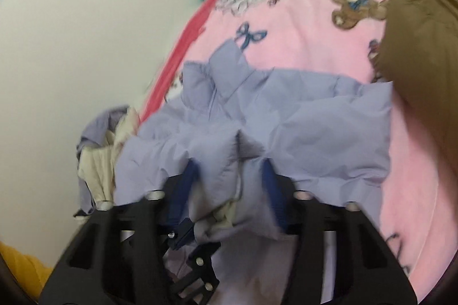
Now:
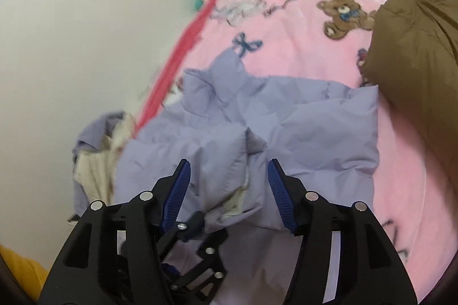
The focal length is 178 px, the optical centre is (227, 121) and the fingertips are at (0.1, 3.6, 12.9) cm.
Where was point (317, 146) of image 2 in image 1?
[323, 151]
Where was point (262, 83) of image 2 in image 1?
[265, 76]
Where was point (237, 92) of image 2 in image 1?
[238, 87]
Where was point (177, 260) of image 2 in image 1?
[174, 264]
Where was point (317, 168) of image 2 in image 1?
[321, 175]
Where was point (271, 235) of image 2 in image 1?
[266, 244]
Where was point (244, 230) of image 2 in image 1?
[238, 239]
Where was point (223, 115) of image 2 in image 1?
[223, 111]
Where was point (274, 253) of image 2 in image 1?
[268, 263]
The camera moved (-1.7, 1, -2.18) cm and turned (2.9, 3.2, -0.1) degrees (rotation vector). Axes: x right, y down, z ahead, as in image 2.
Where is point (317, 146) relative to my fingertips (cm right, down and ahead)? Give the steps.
Same point in image 1: (323, 151)
Lens distortion: large, but it mostly cancels out here
With the camera's turn undone = (323, 151) rotated by (-2.9, -3.2, 0.1) degrees = (311, 160)
Parallax in y = 160 - 146 = 14 px
Pixels from centre = 160 - 121 = 39 px
Depth = (focal length * move down - pixels from centre * move ahead) / parallax = (178 * 1 - 39 * (-2.18)) / 14 = (178 - (-85.02)) / 14 = 263.02 / 14 = 18.8 cm
Right of the camera: about 10.5 cm
Down from the camera: about 3.0 cm
Offset = (right, down, depth) - fingertips = (10.5, 3.0, 18.8) - (0.1, 3.6, 12.9) = (10.4, -0.6, 5.9) cm
Between the fingers? no
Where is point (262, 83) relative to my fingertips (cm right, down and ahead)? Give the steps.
Same point in image 1: (265, 76)
Lens distortion: small
With the camera's turn undone = (265, 76) rotated by (-2.9, -3.2, 0.1) degrees = (254, 86)
Parallax in x = 254 - 262 = -8 px, too small to triangulate
Depth: about 32.9 cm
Right of the camera: about 6.5 cm
Down from the camera: about -7.3 cm
Offset = (right, down, depth) - fingertips = (6.5, -7.3, 32.9) - (0.1, 3.6, 12.9) = (6.4, -10.9, 20.0) cm
Between the fingers? no
